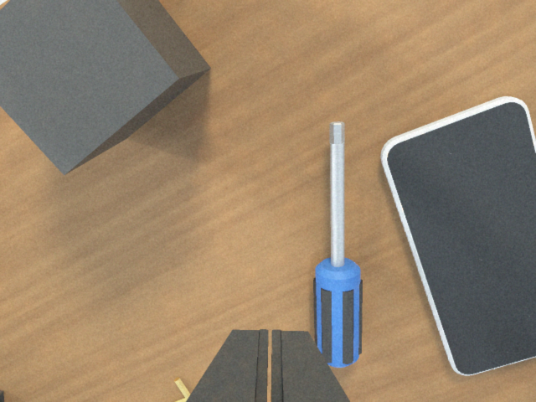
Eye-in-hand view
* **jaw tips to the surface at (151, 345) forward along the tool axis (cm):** 17
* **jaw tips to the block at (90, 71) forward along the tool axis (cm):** 9
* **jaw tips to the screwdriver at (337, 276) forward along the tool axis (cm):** 14
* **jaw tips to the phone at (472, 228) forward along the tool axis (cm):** 15
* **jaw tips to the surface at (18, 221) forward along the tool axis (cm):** 17
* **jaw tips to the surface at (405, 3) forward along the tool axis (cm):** 16
